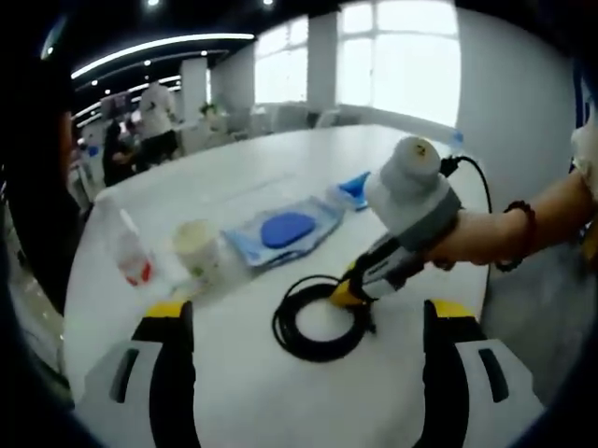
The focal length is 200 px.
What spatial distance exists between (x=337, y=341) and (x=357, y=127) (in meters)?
1.742

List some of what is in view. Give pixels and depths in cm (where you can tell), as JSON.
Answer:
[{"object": "white table", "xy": [280, 401]}, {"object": "blue pack", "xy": [285, 229], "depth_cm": 34.8}, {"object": "black cable coil", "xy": [283, 327]}, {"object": "bottle", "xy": [126, 247]}]

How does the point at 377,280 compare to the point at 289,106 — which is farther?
the point at 289,106

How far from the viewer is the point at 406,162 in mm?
114

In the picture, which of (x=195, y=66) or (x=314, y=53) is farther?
(x=195, y=66)

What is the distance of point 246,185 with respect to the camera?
1.725 ft

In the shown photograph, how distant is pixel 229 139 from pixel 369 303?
9.132ft

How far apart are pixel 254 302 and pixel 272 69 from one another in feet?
14.573

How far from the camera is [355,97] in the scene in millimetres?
2362

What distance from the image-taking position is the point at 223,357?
16.8 cm

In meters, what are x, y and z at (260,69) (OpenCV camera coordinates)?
(-1.059, -3.399, 3.448)

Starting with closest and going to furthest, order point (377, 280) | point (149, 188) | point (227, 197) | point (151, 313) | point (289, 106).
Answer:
point (151, 313) < point (377, 280) < point (227, 197) < point (149, 188) < point (289, 106)

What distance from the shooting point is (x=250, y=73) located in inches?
144.50

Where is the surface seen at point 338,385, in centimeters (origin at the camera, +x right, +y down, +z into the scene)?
(3.3, 17.0, 14.9)

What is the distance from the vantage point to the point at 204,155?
823 millimetres

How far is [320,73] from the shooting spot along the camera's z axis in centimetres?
251.4

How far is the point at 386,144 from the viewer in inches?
41.68

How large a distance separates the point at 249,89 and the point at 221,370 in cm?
520.9
